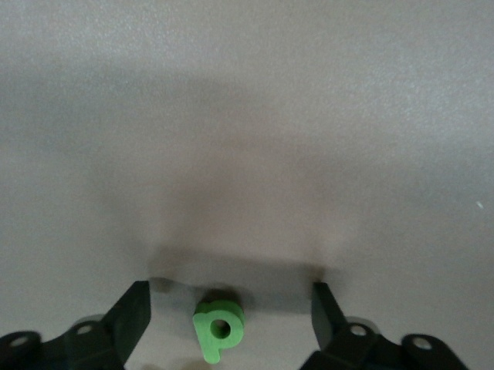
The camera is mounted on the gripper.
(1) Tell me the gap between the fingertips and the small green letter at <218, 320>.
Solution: 13 millimetres.
